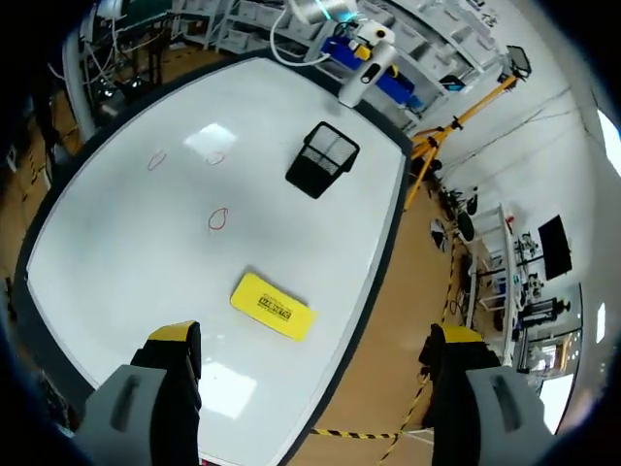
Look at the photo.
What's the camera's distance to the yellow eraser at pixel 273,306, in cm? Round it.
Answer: About 25 centimetres.
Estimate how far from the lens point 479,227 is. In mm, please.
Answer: About 2360 millimetres.
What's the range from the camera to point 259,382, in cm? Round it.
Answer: About 22 centimetres.
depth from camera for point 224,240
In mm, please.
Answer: About 269 millimetres.
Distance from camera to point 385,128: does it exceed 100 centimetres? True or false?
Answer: False.
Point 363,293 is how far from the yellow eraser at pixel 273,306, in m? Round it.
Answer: About 0.17 metres.
